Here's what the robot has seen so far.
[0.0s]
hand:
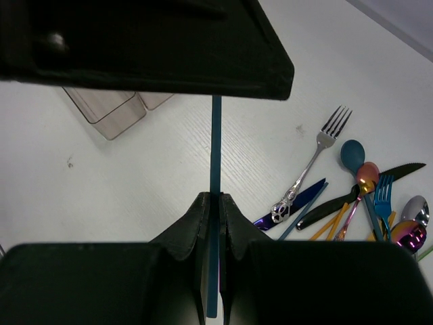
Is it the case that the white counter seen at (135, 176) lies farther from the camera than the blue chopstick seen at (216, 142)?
yes
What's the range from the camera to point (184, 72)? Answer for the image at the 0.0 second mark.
0.080 m
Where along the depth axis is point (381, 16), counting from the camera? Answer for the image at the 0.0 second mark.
0.472 m
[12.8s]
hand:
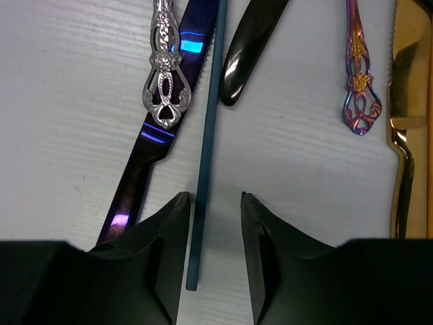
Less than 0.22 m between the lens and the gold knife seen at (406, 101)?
yes
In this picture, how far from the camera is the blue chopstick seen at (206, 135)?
0.143 m
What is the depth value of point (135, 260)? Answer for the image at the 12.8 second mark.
0.059 m
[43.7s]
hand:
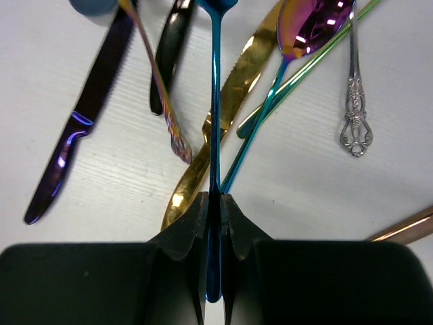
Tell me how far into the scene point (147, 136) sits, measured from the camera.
0.203 m
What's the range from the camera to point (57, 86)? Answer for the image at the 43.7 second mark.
0.202 m
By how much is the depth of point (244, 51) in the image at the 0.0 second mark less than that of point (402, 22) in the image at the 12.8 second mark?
0.046 m
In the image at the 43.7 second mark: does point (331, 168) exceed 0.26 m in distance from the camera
no
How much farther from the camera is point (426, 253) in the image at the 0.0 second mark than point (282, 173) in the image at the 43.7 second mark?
0.148 m
